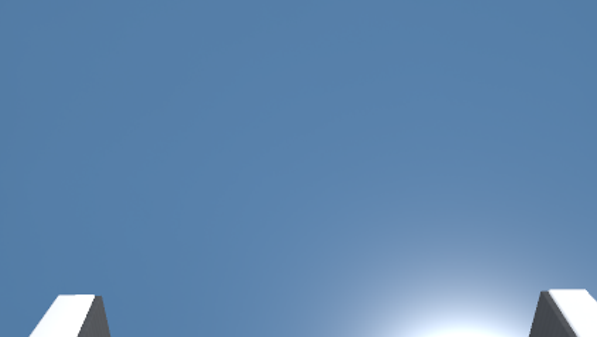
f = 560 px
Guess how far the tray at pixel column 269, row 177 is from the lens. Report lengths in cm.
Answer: 15.0 cm.
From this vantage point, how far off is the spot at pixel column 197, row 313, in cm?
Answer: 14.5 cm.
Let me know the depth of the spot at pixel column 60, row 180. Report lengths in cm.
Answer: 14.8 cm.
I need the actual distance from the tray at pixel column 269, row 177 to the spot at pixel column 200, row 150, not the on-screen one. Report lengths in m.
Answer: 0.020 m.
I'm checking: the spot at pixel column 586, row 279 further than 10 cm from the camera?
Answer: Yes.
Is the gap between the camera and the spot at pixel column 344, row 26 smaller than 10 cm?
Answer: No.
